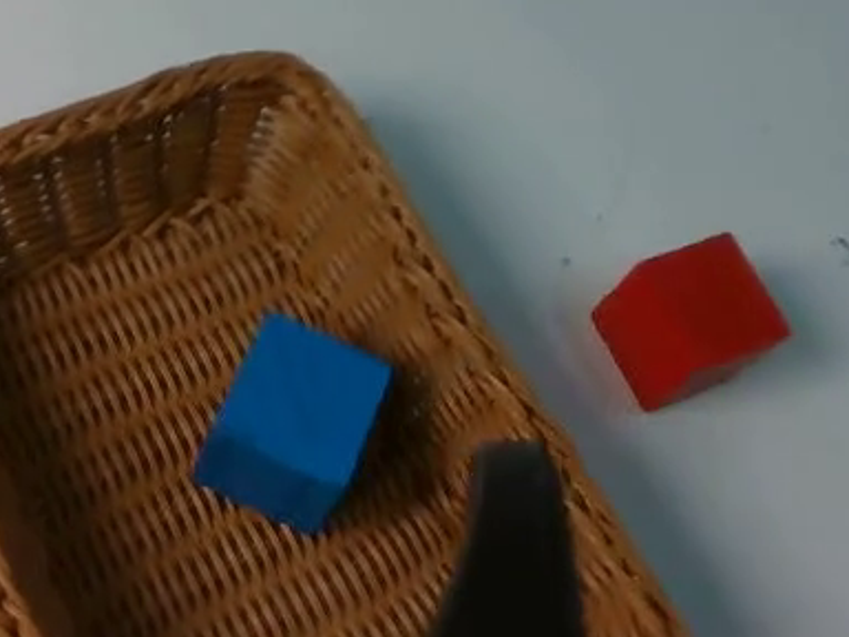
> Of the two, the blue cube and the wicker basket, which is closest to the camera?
Of the two, the blue cube and the wicker basket, the one nearest the camera is the blue cube.
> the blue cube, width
The blue cube is roughly 49 millimetres across.
